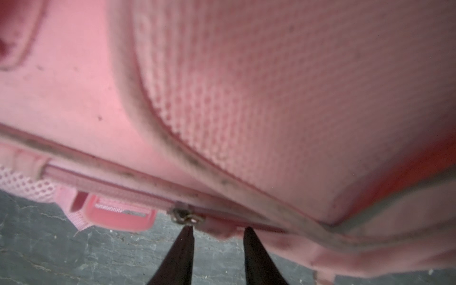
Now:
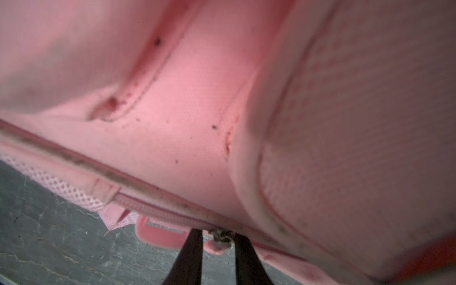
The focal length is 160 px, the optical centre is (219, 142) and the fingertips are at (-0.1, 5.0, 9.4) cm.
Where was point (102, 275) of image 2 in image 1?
[79, 279]
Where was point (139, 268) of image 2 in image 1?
[118, 266]
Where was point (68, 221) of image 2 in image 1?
[33, 227]
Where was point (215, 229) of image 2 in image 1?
[174, 207]
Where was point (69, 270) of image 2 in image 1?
[42, 279]
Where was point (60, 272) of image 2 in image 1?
[33, 283]
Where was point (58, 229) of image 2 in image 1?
[23, 237]
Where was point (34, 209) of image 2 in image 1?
out of view
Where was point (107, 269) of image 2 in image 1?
[84, 272]
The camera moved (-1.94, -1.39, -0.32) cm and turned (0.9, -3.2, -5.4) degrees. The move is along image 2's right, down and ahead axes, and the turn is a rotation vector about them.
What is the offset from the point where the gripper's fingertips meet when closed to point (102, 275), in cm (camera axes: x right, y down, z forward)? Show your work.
In image 1: (79, 279)
Lens distortion: small
Without the rotation = (79, 279) rotated by (-0.9, 3.2, 5.4) degrees = (81, 264)
Shift in x = 81 - 102 = -21 px
Pixels from centre = 81 - 219 = -138 px
Depth = (focal length × move right - pixels from centre × move ahead) / shift = (160 × (-1.94) - (-138) × (-0.32)) / (-21) = (-310.4 - 44.16) / (-21) = -354.56 / (-21) = 16.9 cm
Right of the camera ≈ -12.3 cm
Down from the camera ≈ 13.2 cm
From the fingertips = (right, down, depth) - fingertips = (-12.3, 13.2, 16.9) - (-0.1, 5.0, 9.4) = (-12.2, 8.2, 7.5) cm
Would the fingertips close on that exact spot? no
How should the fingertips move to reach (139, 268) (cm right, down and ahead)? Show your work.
In image 1: (118, 266)
Lens distortion: small
Without the rotation = (118, 266) rotated by (-0.9, 3.2, 5.4) degrees = (118, 256)
Shift in x = 118 - 139 = -21 px
Pixels from centre = 118 - 219 = -101 px
Depth = (focal length × move right - pixels from centre × move ahead) / shift = (160 × (-1.94) - (-101) × (-0.32)) / (-21) = (-310.4 - 32.32) / (-21) = -342.72 / (-21) = 16.3 cm
Right of the camera ≈ -8.1 cm
Down from the camera ≈ 12.1 cm
From the fingertips = (right, down, depth) - fingertips = (-8.1, 12.1, 16.3) - (-0.1, 5.0, 9.4) = (-8.0, 7.1, 6.9) cm
Would the fingertips close on that exact spot? no
